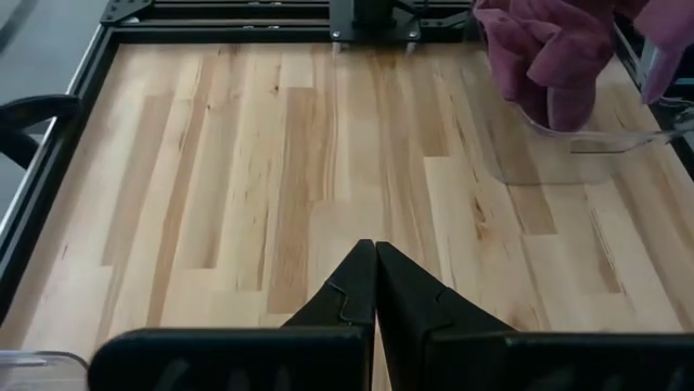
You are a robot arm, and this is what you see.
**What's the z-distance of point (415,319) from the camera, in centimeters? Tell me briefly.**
In camera coordinates, point (415,319) has a depth of 6.4 centimeters.

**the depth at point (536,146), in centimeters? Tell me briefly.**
Point (536,146) is at a depth of 43.7 centimeters.

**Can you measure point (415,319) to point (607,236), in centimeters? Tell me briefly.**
The direct distance between point (415,319) and point (607,236) works out to 41.5 centimeters.

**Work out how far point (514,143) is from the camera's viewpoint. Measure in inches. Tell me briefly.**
The range from the camera to point (514,143) is 17.2 inches.

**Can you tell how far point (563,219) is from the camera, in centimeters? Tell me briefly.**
From the viewpoint of this photo, point (563,219) is 38.7 centimeters away.

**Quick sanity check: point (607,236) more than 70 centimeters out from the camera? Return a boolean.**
false

